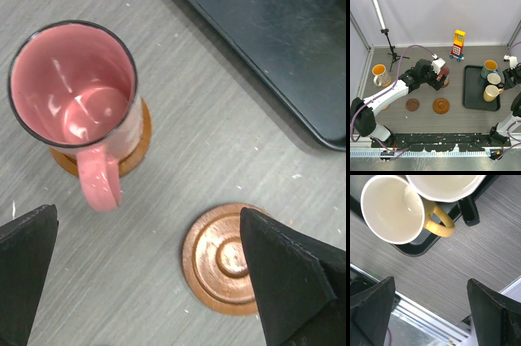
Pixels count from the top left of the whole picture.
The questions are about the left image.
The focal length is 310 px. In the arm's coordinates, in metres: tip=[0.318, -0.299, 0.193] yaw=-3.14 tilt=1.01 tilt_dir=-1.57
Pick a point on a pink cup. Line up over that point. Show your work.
Pink cup: pixel (74, 83)
Going straight down, the gripper lands at: (150, 216)
Offset right in the picture ≈ -0.069 m
Offset up in the picture ≈ 0.121 m
Picture right, in the arm's axes = (cos(yaw), sin(yaw)) = (cos(-3.14), sin(-3.14)) = (-1.000, -0.002)
Picture up, in the arm's axes = (-sin(yaw), cos(yaw)) = (0.002, -1.000)
Move = offset right * picture right + offset up * picture up = -0.069 * (-1.000, -0.002) + 0.121 * (0.002, -1.000) = (0.069, -0.121) m
Target = tip + move = (0.318, -0.299) + (0.069, -0.121) = (0.387, -0.420) m
Distance to move = sqrt(0.069^2 + (-0.121)^2) = 0.139 m
Lined up before moving (within 0.02 m)? 0.139 >= 0.02, so no
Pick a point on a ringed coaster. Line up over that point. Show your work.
Ringed coaster: pixel (215, 259)
Going straight down, the gripper lands at: (150, 216)
Offset right in the picture ≈ 0.065 m
Offset up in the picture ≈ -0.043 m
Picture right, in the arm's axes = (cos(yaw), sin(yaw)) = (cos(-3.14), sin(-3.14)) = (-1.000, -0.002)
Picture up, in the arm's axes = (-sin(yaw), cos(yaw)) = (0.002, -1.000)
Move = offset right * picture right + offset up * picture up = 0.065 * (-1.000, -0.002) + (-0.043) * (0.002, -1.000) = (-0.065, 0.043) m
Target = tip + move = (0.318, -0.299) + (-0.065, 0.043) = (0.253, -0.256) m
Distance to move = sqrt((-0.065)^2 + 0.043^2) = 0.078 m
Lined up before moving (within 0.02 m)? 0.078 >= 0.02, so no
